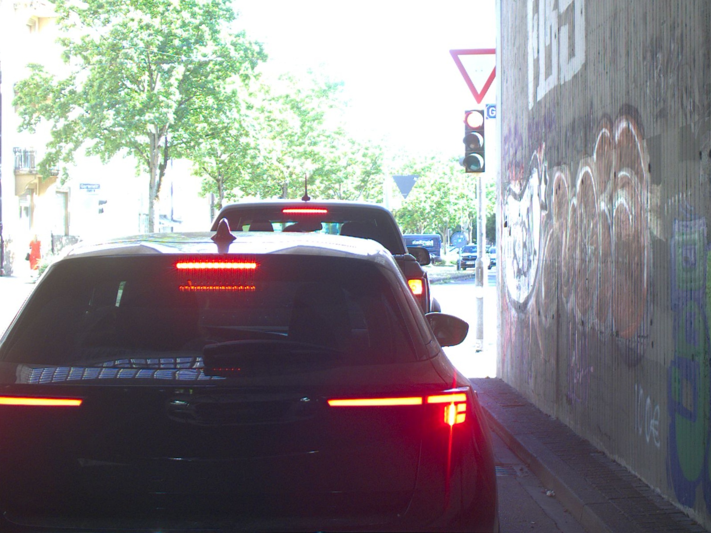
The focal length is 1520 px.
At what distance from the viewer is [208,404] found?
4.28m

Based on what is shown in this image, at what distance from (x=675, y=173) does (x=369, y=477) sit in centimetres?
452

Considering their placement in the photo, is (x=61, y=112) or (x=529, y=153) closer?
(x=529, y=153)

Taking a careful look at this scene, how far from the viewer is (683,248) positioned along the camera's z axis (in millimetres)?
8158

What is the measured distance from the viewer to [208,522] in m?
4.27

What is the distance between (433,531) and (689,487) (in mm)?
3860

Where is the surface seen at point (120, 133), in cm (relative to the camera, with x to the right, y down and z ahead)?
(-911, -515, 5913)

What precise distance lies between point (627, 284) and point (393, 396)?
18.2 ft

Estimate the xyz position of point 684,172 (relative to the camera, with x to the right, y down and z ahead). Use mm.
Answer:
(1744, -496, 8056)

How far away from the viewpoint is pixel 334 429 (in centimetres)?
430

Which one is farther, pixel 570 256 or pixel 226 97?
pixel 226 97

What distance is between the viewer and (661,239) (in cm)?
864

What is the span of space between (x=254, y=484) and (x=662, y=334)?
483cm

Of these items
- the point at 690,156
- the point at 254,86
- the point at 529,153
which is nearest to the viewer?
the point at 690,156

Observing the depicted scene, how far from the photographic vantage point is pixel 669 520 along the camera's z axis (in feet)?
25.7

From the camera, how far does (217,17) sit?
55280mm

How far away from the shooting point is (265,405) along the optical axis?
4326mm

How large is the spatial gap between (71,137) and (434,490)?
5587 cm

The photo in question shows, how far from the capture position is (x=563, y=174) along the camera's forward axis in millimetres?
12213

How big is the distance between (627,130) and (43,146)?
5639 centimetres

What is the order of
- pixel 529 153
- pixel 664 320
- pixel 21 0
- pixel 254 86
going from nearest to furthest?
pixel 664 320, pixel 529 153, pixel 21 0, pixel 254 86

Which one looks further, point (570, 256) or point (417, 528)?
point (570, 256)

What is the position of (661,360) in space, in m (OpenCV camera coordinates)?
(1.74, 0.53, 8.64)
